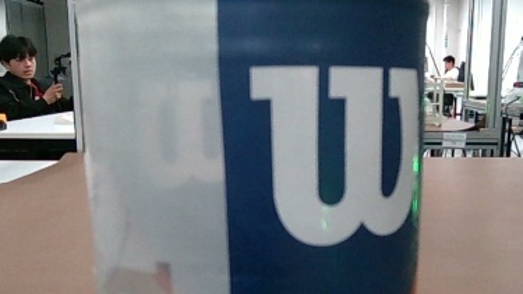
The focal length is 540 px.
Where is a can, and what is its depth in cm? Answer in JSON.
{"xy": [250, 64], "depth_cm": 8.4}
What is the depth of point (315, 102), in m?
0.09
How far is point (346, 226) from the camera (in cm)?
9.3
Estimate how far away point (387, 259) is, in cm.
10.0
